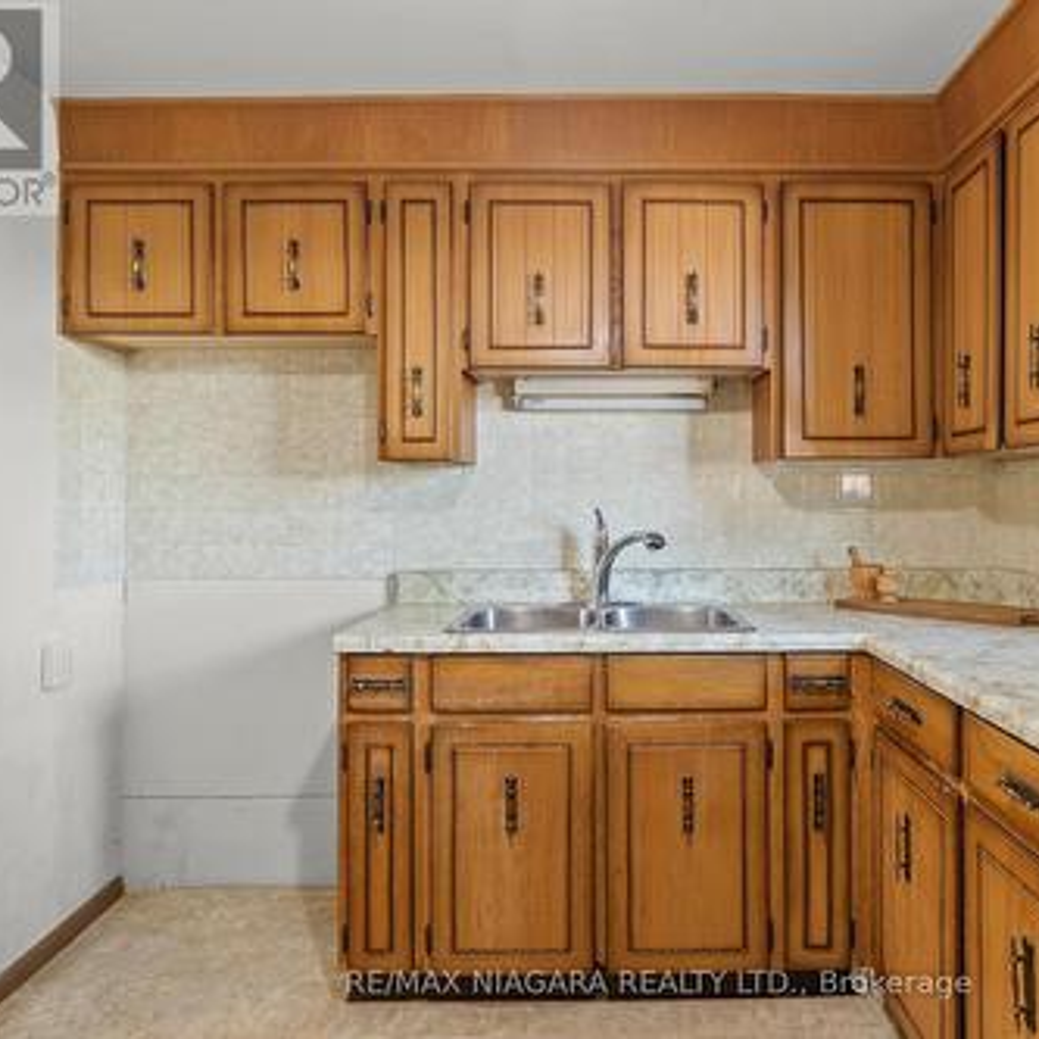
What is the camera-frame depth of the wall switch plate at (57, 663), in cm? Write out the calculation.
Opposite edges: (54, 636), (54, 691)
Physical size across the view ≈ 15.1 cm
Apparent size = 691 - 636 = 55 px
Focal length ≈ 960 px
Depth = focal length * physical size / apparent size = 960 * 15.1 / 55 = 263.6 cm
